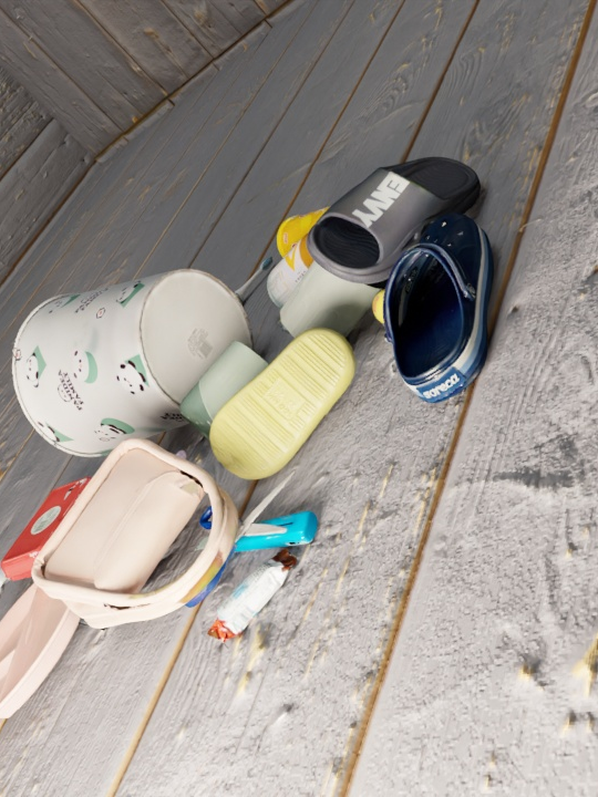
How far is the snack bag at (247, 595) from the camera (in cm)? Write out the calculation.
Opposite edges: (289, 549), (212, 637)
Actual size across the line of sight ~ 10.4 cm
Apparent size = sqrt((289 - 212)**2 + (637 - 549)**2) = 117 px
Focal length ~ 1020 px
Depth = focal length * actual size / apparent size = 1020 * 10.4 / 117 = 90.7 cm
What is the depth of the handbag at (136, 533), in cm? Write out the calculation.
Opposite edges: (197, 465), (86, 624)
Actual size across the line of sight ~ 19.6 cm
Apparent size = sqrt((197 - 86)**2 + (624 - 465)**2) = 194 px
Depth = focal length * actual size / apparent size = 1020 * 19.6 / 194 = 103.1 cm
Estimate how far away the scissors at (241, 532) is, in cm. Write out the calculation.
Opposite edges: (293, 472), (195, 606)
Actual size across the line of sight ~ 16.1 cm
Apparent size = sqrt((293 - 195)**2 + (606 - 472)**2) = 166 px
Depth = focal length * actual size / apparent size = 1020 * 16.1 / 166 = 98.9 cm
